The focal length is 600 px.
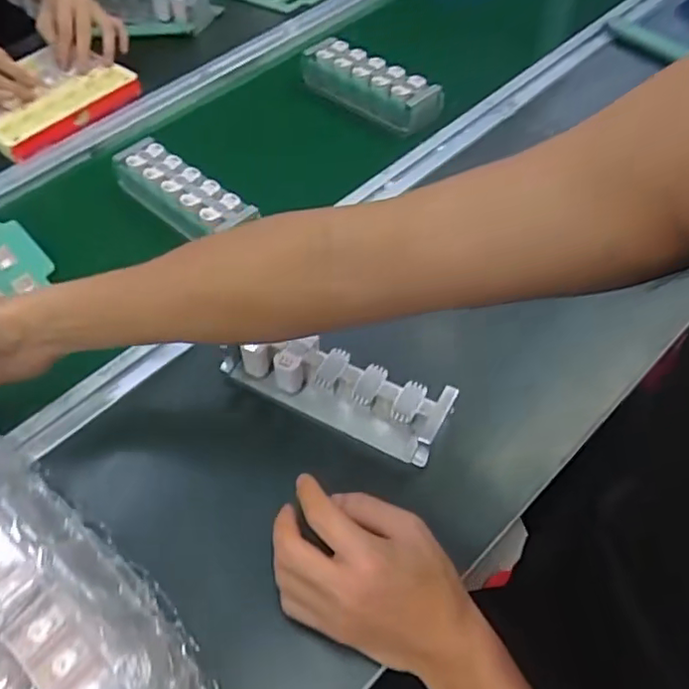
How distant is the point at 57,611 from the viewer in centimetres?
28.6

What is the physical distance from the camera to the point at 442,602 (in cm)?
35.2

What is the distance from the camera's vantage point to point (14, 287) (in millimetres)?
566

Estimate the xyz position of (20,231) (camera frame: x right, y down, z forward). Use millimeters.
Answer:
(-344, -119, 606)

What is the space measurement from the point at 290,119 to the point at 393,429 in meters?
0.612

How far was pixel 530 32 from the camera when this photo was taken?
1389 mm

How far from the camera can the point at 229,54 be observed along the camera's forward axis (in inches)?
32.75

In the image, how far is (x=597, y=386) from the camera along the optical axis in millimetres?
512

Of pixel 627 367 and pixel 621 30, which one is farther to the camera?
pixel 621 30

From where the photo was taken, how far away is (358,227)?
1.210 feet

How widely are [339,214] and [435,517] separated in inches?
11.09

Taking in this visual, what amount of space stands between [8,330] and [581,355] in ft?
1.470

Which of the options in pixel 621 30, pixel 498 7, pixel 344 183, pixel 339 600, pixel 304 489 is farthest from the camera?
pixel 498 7

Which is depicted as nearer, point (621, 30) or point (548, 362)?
point (548, 362)

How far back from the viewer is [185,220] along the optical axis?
0.616m

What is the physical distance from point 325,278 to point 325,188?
0.682 m

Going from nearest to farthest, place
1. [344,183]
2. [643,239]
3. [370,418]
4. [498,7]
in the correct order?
[643,239], [370,418], [344,183], [498,7]

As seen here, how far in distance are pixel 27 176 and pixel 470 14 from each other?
0.917m

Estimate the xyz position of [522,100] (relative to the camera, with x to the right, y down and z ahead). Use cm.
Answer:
(21.4, -29.7, 77.3)

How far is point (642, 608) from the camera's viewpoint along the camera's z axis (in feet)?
1.620

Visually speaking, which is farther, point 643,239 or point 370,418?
point 370,418

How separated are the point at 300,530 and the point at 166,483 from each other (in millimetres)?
181

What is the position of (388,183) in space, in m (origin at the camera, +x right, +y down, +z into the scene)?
(0.046, -0.177, 0.676)
